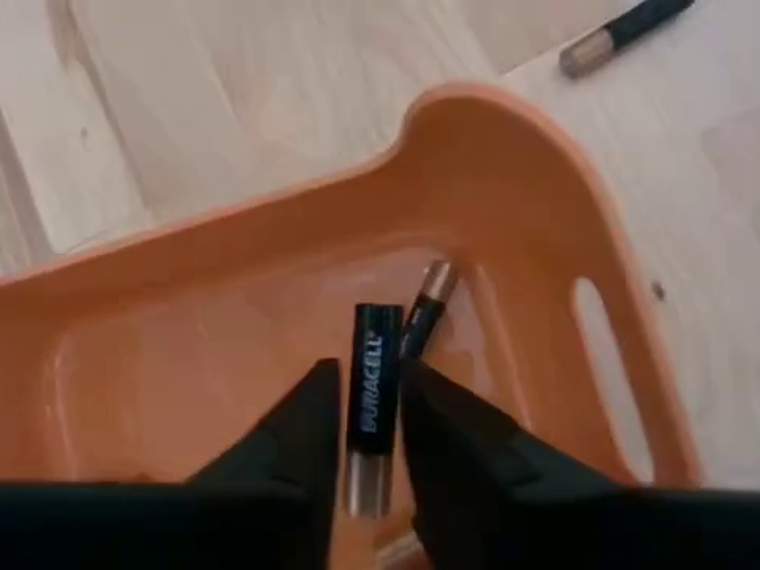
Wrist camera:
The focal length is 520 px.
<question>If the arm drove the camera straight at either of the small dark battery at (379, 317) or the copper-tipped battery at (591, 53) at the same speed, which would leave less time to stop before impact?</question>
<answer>The small dark battery</answer>
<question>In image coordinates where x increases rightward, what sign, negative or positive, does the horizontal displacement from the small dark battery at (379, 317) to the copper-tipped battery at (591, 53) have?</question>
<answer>Positive</answer>
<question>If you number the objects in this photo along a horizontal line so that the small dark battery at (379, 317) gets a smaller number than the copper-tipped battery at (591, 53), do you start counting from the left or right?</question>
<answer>Left</answer>
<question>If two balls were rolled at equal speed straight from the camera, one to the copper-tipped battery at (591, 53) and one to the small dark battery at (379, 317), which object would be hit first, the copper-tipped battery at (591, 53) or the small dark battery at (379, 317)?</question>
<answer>The small dark battery</answer>
